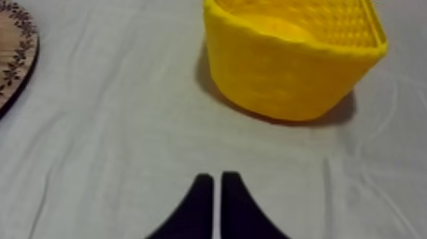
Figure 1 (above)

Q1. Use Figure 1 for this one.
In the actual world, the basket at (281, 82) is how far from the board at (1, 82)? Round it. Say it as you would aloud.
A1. Twenty-eight centimetres

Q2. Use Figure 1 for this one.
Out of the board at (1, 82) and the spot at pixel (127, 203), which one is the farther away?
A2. The board at (1, 82)

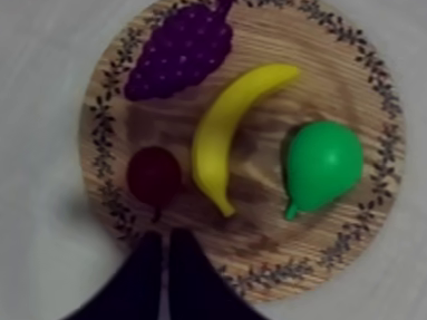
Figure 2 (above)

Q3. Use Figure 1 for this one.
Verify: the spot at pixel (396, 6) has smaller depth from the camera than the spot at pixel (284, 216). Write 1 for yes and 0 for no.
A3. 0

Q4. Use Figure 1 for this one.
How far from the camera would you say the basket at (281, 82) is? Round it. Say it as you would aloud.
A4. Thirty-two centimetres

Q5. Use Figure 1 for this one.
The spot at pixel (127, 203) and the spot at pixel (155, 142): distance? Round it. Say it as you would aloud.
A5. Seven centimetres

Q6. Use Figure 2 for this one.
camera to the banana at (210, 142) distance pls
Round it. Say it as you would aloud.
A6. Thirty-seven centimetres

